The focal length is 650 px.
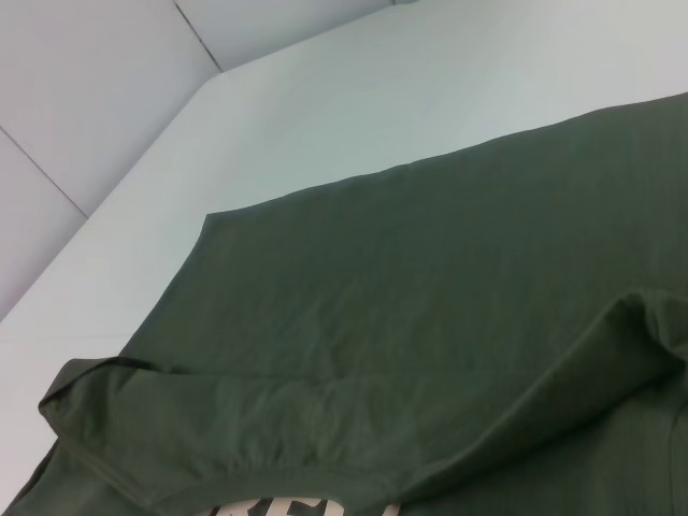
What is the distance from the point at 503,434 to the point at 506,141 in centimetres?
29.2

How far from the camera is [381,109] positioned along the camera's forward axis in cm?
71.1

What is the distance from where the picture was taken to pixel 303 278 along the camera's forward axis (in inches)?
21.31

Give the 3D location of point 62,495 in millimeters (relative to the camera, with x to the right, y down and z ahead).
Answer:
(-213, 174, 487)

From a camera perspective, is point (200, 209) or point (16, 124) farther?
point (16, 124)

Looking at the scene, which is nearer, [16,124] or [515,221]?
[515,221]

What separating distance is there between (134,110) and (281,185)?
46.0cm

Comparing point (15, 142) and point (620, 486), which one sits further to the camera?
point (15, 142)

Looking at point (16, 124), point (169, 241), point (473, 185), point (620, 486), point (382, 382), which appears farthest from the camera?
point (16, 124)

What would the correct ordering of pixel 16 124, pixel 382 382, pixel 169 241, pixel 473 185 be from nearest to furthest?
pixel 382 382, pixel 473 185, pixel 169 241, pixel 16 124

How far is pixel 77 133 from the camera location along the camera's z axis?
0.967 m

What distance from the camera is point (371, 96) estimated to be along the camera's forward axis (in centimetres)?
75.0

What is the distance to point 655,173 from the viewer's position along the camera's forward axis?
0.421 meters

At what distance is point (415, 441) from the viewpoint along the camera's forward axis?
364 millimetres

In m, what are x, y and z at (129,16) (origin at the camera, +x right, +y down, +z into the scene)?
(-0.346, -0.381, 1.030)

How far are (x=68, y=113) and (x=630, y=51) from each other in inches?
30.00

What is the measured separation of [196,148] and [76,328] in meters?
0.329

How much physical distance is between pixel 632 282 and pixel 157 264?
20.09 inches

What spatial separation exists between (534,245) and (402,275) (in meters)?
0.098

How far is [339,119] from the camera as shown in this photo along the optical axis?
74.6 cm

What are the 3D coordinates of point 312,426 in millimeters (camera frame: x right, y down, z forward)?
(-24, 106, 415)

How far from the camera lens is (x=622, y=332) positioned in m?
0.295

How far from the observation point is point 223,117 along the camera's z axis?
97.6 cm
